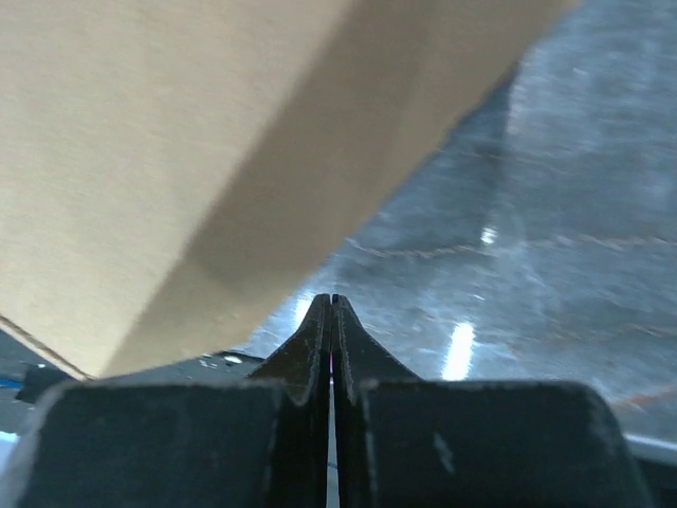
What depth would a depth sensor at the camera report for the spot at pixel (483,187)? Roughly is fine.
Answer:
Depth: 13 centimetres.
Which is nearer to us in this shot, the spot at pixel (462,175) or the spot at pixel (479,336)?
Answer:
Looks like the spot at pixel (462,175).
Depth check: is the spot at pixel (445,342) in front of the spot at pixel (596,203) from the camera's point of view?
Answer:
No.
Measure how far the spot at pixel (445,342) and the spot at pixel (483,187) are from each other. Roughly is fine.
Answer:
About 6 centimetres apart.
